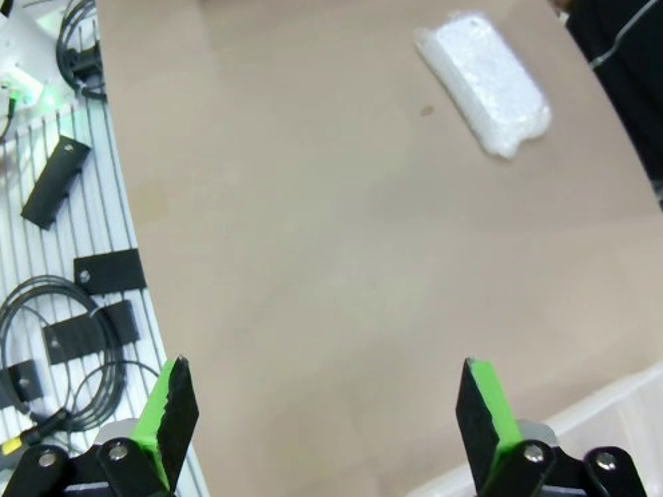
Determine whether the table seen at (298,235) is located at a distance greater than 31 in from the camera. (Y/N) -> N
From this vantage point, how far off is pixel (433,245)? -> 19.6 in
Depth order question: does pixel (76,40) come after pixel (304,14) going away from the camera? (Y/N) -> Y
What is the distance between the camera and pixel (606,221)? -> 19.5 in
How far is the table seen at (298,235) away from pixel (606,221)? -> 13.8 in
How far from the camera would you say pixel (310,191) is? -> 20.2 in
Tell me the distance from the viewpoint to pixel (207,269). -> 19.7 in
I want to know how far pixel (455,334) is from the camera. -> 18.8 in
